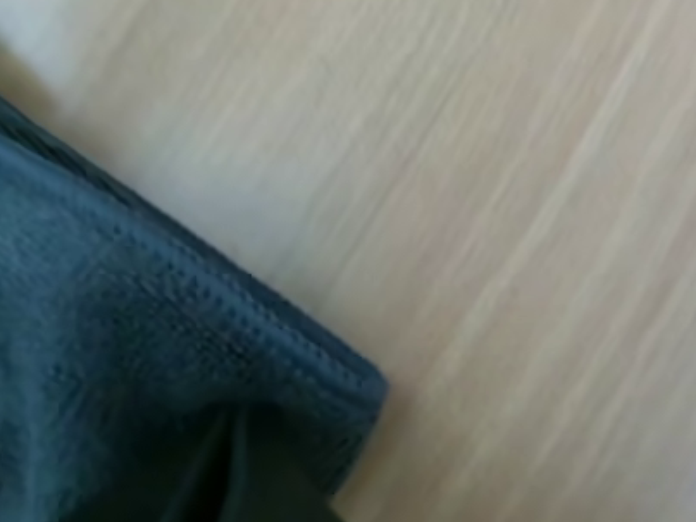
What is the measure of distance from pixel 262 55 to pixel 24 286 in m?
0.070

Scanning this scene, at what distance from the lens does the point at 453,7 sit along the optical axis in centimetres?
14.0

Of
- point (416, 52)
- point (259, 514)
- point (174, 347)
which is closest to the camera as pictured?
point (259, 514)

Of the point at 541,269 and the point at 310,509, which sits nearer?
the point at 310,509

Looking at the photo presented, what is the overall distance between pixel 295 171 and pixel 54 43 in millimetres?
69

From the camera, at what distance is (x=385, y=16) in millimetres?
142

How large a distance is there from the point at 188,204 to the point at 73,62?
0.155ft

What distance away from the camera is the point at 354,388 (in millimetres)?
113

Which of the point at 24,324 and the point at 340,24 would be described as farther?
the point at 340,24

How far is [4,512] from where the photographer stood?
0.115 m

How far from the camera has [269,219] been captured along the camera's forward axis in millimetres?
139

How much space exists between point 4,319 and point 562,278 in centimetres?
10.3

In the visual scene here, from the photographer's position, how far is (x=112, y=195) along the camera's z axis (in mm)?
118

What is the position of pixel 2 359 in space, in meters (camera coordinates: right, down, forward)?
(-0.062, 0.018, 0.117)

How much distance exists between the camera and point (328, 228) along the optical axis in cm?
13.7

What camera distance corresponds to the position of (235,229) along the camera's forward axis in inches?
5.51

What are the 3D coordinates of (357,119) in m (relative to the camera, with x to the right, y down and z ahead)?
(0.002, -0.030, 0.140)

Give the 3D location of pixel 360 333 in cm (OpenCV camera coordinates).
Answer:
(0.2, 1.4, 13.2)

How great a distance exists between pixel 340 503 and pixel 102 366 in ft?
0.171

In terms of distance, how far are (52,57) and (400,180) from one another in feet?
0.292

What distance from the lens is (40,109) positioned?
15.3 cm

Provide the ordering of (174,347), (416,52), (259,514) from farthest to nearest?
(416,52) → (174,347) → (259,514)

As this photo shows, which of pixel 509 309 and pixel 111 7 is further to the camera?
pixel 111 7
